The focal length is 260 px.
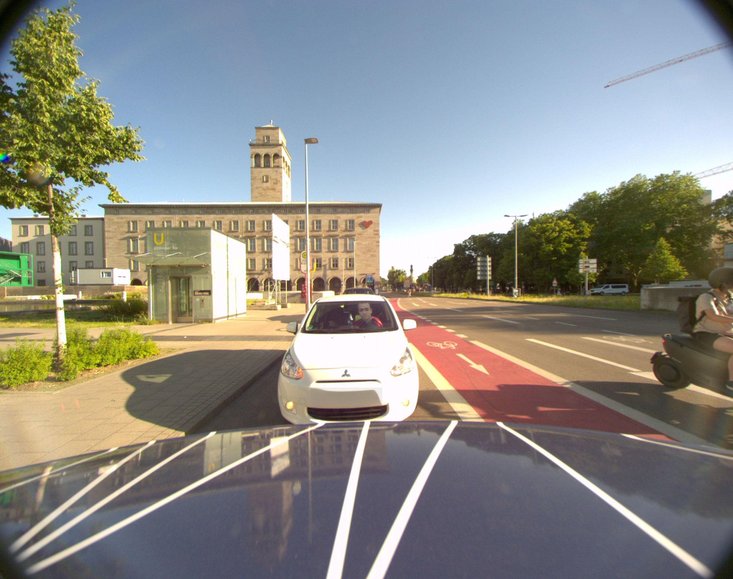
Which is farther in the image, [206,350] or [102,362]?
[206,350]

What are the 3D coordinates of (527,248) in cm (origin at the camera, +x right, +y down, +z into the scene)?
(3704, -1004, 5962)

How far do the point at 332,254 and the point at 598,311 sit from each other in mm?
47421

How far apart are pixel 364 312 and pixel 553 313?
14373 mm

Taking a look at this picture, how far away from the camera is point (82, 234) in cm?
5826

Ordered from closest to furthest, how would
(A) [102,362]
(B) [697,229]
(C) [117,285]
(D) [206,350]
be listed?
(A) [102,362] < (D) [206,350] < (C) [117,285] < (B) [697,229]

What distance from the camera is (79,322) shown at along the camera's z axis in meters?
11.9

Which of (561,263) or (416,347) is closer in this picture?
(416,347)

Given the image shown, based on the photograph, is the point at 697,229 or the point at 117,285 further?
the point at 697,229

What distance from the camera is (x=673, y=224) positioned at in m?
53.1

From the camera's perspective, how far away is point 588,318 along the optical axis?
12.0 meters

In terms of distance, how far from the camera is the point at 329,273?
184 feet

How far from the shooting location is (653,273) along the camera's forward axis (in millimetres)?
27364

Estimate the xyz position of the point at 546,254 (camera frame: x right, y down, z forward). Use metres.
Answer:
(35.02, -7.48, 50.42)

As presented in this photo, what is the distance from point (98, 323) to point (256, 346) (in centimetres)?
1021

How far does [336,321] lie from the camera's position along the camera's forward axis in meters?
4.73

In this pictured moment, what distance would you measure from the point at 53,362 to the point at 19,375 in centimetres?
109

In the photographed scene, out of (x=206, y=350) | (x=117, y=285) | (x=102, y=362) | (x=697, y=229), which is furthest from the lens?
(x=697, y=229)

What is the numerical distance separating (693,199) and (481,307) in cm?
6587

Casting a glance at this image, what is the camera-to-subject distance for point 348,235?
183 ft

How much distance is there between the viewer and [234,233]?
182ft

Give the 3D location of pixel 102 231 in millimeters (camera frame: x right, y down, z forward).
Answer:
(-60206, -13676, 58315)

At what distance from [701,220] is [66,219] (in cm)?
8497
